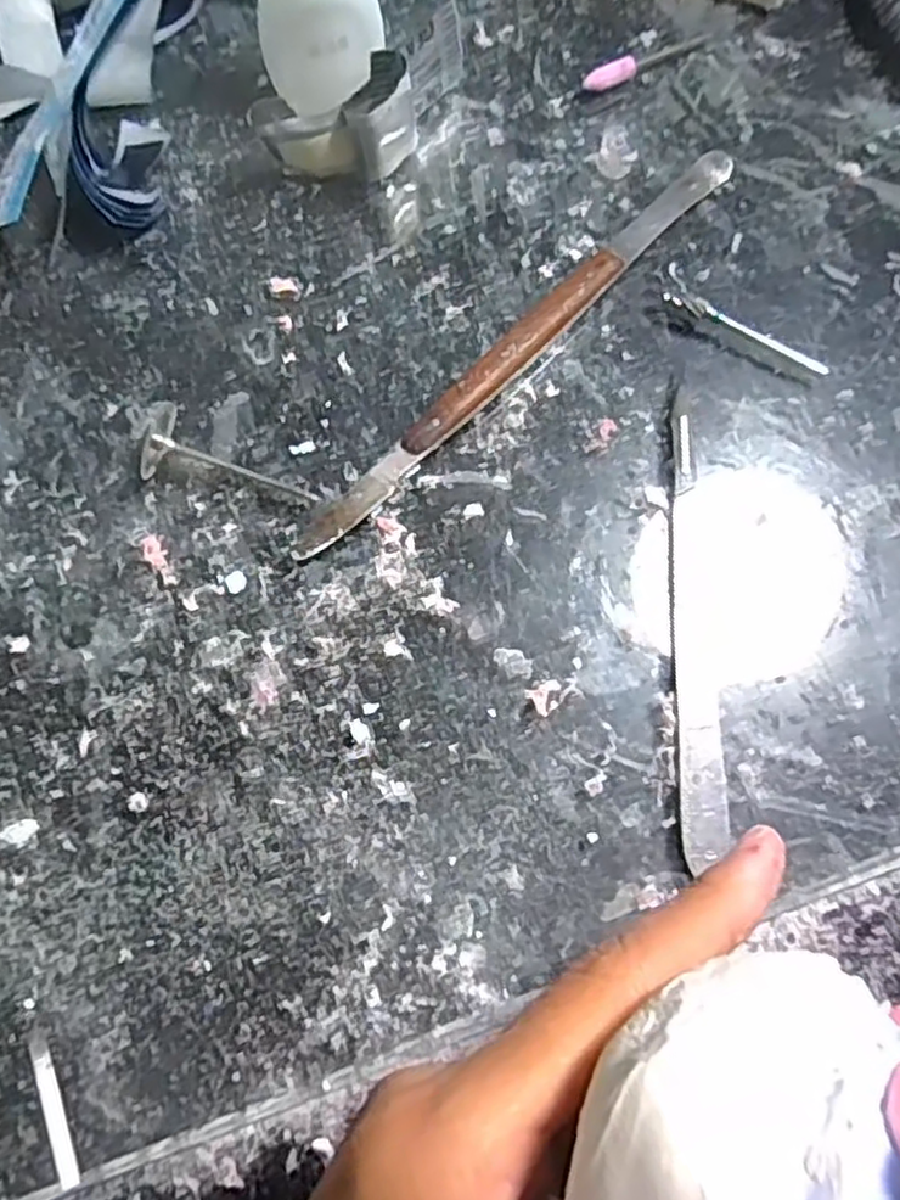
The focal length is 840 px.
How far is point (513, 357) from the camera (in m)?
0.23
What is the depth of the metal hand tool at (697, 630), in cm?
22.2
